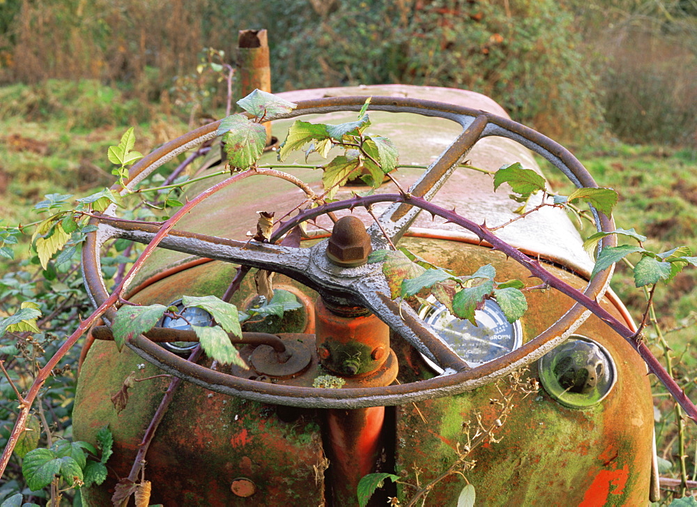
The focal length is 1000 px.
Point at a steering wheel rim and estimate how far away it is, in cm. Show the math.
Position in the image: (392, 226)
Edges: (91, 298), (614, 226)
Apparent size = sqrt((614 - 91)**2 + (298 - 226)**2) = 528 px
Physical size ~ 42.8 cm
Distance = focal length * physical size / apparent size = 1000 * 42.8 / 528 = 81.1 cm
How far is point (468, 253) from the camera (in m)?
1.029
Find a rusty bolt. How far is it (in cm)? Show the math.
Position in the image: (348, 243)
Edges: (346, 267), (351, 215)
Apparent size = sqrt((351 - 346)**2 + (267 - 215)**2) = 52 px
Physical size ~ 4.1 cm
Distance = focal length * physical size / apparent size = 1000 * 4.1 / 52 = 78.8 cm
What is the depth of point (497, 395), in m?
0.923
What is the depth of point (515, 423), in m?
0.912
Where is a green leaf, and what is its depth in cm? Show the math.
Position in the image: (602, 234)
Edges: (583, 244), (645, 236)
Apparent size = sqrt((645 - 583)**2 + (244 - 236)**2) = 63 px
Physical size ~ 4.9 cm
Distance = focal length * physical size / apparent size = 1000 * 4.9 / 63 = 77.8 cm
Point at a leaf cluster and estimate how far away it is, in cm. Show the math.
Position in the image: (353, 147)
Edges: (286, 137), (396, 162)
Apparent size = sqrt((396 - 286)**2 + (162 - 137)**2) = 113 px
Physical size ~ 9.5 cm
Distance = focal length * physical size / apparent size = 1000 * 9.5 / 113 = 84.1 cm
